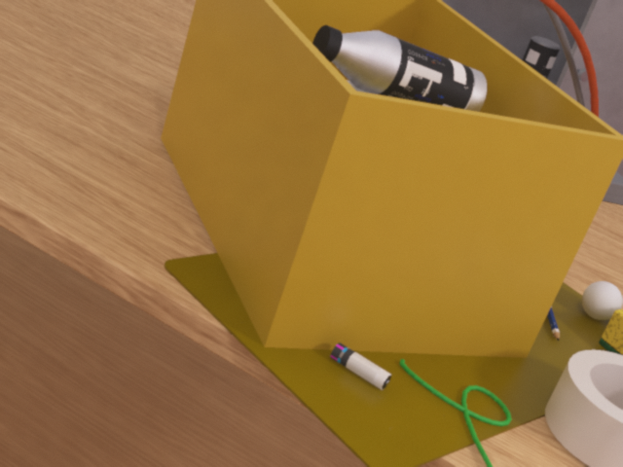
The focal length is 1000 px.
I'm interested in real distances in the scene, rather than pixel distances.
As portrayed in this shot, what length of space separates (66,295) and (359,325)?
1.39 metres

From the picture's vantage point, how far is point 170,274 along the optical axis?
852 mm

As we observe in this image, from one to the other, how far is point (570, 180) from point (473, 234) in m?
0.09

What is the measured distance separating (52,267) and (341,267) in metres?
1.51

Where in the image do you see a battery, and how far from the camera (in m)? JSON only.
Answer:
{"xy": [360, 366], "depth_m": 0.790}

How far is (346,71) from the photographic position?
88.4 centimetres

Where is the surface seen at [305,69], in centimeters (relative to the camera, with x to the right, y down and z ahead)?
(-0.5, -12.7, 77.0)

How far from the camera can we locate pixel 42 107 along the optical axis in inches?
42.39

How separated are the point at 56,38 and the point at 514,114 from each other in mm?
634

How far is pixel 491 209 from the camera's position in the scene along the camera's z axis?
79.9 cm

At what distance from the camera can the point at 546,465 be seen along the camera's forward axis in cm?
77.1

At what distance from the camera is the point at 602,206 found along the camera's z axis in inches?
52.90

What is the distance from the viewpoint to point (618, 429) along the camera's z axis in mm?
764

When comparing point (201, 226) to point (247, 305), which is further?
point (201, 226)

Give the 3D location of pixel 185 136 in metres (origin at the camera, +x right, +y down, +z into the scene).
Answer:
(-0.128, -0.099, 1.017)

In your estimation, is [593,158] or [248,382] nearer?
[593,158]

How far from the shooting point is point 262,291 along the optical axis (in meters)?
0.81

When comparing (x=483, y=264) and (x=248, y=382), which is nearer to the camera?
(x=483, y=264)
